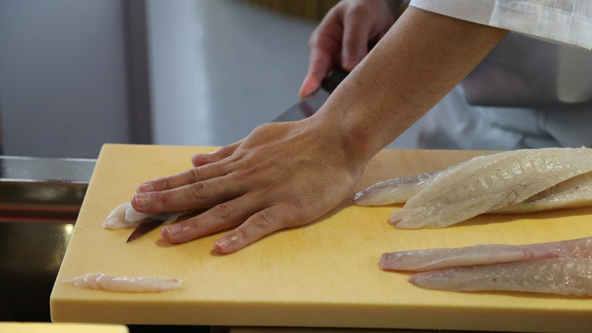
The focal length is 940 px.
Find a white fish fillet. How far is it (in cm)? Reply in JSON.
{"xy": [125, 283], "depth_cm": 73.5}
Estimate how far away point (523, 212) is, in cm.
85.5
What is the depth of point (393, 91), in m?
0.839
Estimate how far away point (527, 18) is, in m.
0.797
